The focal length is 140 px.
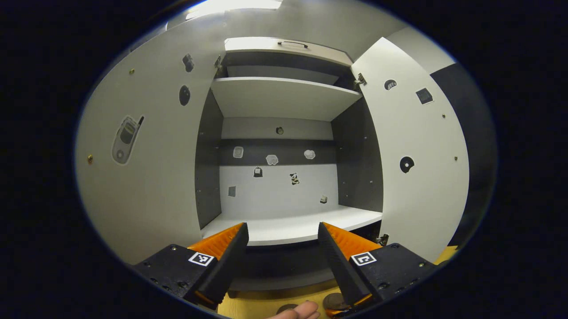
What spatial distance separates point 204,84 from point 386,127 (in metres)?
0.450

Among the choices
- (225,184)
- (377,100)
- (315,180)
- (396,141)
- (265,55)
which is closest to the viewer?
(396,141)

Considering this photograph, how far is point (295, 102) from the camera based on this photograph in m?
0.445

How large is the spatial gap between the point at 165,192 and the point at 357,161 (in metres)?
0.504

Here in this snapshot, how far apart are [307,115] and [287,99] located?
147 mm

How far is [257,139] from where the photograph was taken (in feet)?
1.749

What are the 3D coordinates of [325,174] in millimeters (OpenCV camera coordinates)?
(170, 60, 560)

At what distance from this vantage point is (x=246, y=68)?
0.411m

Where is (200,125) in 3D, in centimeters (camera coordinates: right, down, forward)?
(-20.0, -10.0, 29.0)

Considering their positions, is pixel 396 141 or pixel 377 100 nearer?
pixel 396 141

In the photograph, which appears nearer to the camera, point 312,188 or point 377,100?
point 377,100

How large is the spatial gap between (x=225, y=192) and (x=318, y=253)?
447mm

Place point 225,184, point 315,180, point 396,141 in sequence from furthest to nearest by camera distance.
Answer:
point 315,180
point 225,184
point 396,141

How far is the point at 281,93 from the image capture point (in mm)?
392

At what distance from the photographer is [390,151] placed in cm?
27.9

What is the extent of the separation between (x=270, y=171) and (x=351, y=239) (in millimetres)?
444

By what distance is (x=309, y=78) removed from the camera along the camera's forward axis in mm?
487

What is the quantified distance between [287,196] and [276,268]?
31.1 centimetres

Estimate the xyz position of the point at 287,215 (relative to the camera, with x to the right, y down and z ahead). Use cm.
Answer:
(1.3, 21.2, 46.2)

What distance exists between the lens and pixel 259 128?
54.1cm

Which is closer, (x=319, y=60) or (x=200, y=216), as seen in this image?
(x=200, y=216)

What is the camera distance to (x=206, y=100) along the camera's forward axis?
306 millimetres

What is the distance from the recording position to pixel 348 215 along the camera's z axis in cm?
36.7
